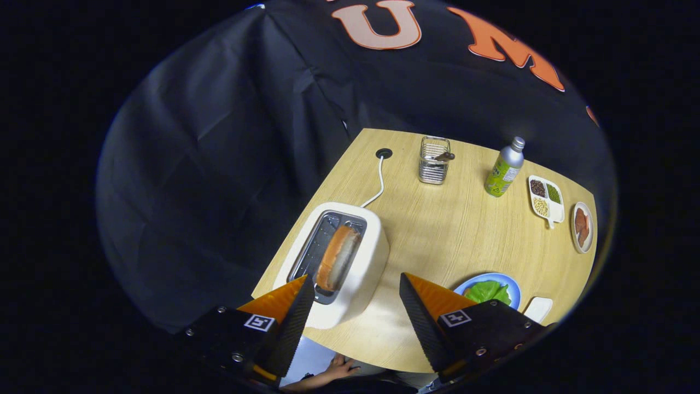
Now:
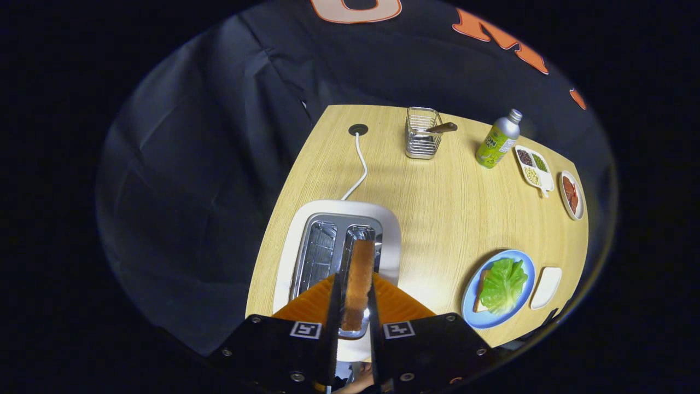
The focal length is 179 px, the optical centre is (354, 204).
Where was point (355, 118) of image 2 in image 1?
[383, 142]
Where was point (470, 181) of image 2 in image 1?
[473, 207]
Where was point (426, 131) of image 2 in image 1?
[434, 159]
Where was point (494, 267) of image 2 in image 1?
[477, 287]
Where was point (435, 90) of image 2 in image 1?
[460, 119]
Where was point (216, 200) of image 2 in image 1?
[256, 196]
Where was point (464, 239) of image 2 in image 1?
[453, 258]
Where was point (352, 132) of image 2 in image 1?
[378, 155]
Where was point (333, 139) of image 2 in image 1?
[362, 160]
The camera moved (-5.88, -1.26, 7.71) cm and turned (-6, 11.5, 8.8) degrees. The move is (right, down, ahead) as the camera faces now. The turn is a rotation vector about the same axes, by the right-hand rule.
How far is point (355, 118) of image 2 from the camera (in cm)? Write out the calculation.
Match in image 1: (383, 142)
Lens distortion: too large to triangulate
Depth by eye ≈ 50.1 cm
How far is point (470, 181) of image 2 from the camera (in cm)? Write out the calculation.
Match in image 1: (473, 207)
Lens distortion: too large to triangulate
Depth by eye ≈ 35.6 cm
